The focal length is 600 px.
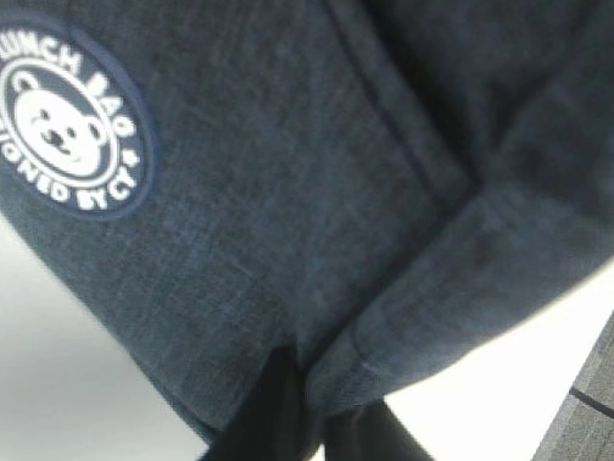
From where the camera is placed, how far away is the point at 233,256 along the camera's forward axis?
12.7 centimetres

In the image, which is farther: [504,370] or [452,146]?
[504,370]

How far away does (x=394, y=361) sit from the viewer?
106 mm

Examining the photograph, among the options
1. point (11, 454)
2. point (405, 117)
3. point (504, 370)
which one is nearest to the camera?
point (405, 117)

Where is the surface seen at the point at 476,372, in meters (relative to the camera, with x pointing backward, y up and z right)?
(-0.228, -0.054, 0.064)

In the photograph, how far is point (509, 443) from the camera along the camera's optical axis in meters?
0.22

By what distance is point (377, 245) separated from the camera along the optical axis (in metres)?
0.11

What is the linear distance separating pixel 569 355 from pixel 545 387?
0.069ft

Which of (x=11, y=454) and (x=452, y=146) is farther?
(x=11, y=454)

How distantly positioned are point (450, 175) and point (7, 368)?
13.2 centimetres

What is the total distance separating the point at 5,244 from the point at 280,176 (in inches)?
4.09

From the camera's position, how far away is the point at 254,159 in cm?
11.8

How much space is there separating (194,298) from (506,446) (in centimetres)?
14.5

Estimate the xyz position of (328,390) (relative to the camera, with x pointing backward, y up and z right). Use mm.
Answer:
(-101, -27, 4)

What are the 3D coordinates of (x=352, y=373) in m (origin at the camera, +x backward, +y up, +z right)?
(-0.107, -0.026, 0.008)

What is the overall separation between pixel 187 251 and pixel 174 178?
0.02m

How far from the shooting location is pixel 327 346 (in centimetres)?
11.5

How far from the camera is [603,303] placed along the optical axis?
270mm

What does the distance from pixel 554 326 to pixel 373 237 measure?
0.569 feet

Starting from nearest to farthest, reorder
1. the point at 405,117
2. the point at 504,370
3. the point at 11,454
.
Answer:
the point at 405,117 < the point at 11,454 < the point at 504,370

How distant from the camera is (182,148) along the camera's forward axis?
122 millimetres

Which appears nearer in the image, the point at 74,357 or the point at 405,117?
the point at 405,117

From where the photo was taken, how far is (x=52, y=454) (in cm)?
16.2
